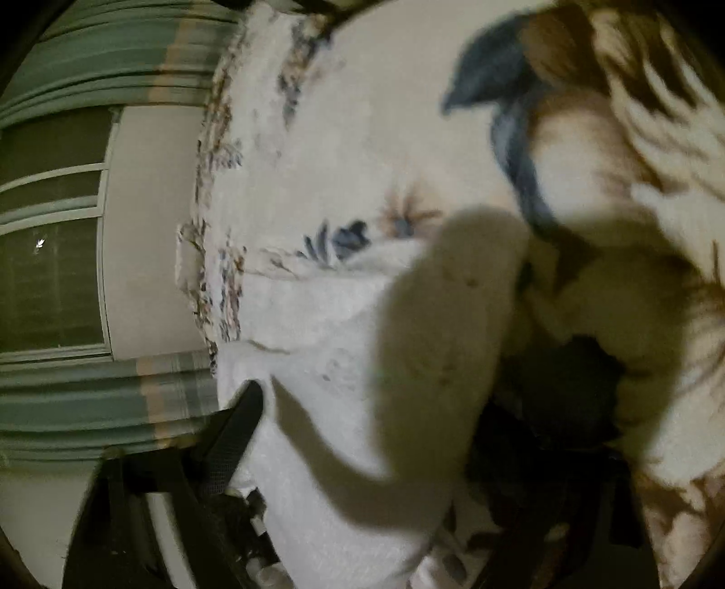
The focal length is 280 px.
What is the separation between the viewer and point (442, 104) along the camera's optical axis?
76 millimetres

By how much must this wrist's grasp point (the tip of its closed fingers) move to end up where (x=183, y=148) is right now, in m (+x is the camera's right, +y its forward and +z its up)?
(-0.892, 0.908, 0.850)

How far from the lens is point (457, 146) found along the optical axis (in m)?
0.07

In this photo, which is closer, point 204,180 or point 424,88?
point 424,88

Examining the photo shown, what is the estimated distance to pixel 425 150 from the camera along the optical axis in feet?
0.28

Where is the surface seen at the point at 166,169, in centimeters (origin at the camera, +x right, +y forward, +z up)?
(-96.7, 102.2, 69.5)

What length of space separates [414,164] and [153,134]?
155.3 cm

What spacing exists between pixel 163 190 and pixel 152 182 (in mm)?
77

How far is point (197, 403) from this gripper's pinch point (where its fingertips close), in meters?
1.66

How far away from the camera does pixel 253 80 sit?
1.005ft

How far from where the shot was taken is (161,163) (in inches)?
39.15

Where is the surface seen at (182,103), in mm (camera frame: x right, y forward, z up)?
(-899, 912, 1049)

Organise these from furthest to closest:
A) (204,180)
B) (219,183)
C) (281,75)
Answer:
(204,180), (219,183), (281,75)

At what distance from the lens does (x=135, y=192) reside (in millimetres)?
960

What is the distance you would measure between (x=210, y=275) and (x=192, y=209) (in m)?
0.63

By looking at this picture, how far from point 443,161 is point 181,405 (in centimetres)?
174.5

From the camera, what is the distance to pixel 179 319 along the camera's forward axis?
129.9cm

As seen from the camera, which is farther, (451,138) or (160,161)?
(160,161)

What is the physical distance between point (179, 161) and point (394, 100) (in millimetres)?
1483

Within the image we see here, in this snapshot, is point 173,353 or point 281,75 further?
point 173,353

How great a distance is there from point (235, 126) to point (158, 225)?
1.08 metres

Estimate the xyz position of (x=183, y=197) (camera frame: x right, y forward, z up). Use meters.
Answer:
(-0.894, 1.133, 0.564)

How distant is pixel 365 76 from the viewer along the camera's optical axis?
10.5cm

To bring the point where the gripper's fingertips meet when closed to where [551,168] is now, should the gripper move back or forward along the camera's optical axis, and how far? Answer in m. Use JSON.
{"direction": "back", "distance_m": 0.076}

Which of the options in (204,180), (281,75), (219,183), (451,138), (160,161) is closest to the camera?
(451,138)

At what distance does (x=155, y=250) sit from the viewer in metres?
1.13

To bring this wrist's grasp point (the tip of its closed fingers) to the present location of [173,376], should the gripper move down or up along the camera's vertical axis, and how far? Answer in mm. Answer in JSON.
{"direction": "down", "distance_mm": 350}
